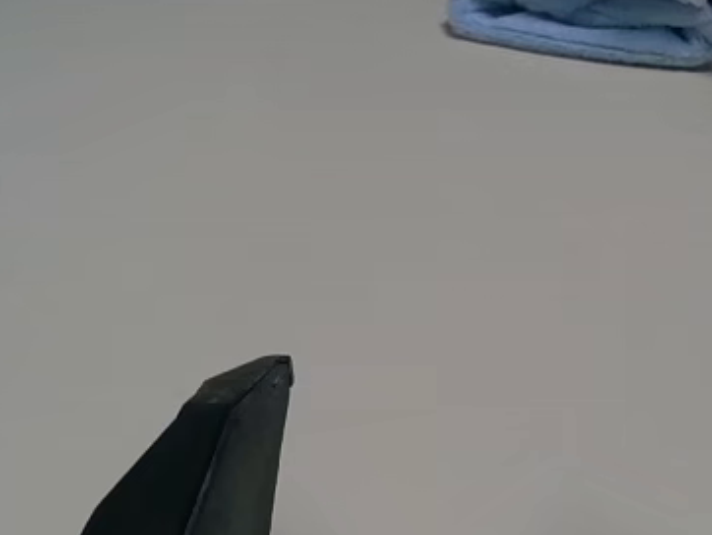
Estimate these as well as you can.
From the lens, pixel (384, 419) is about 21.6 centimeters away.
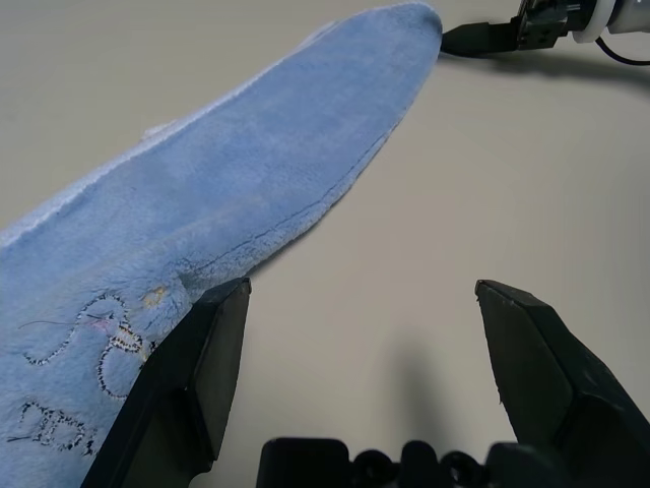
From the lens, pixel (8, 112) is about 24.8 centimeters away.
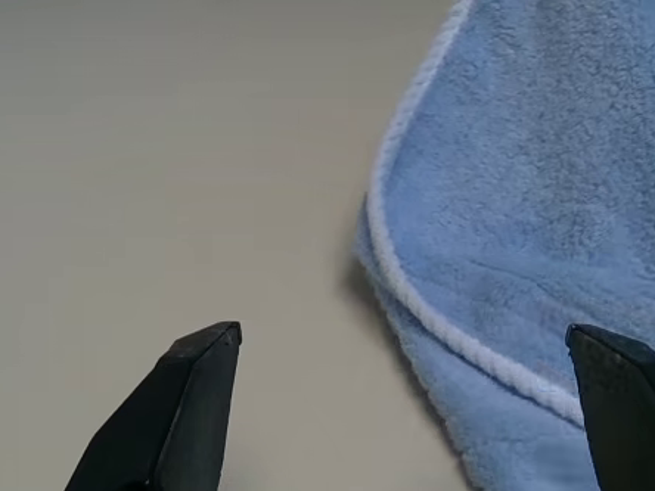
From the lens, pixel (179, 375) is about 9.1 centimeters away.
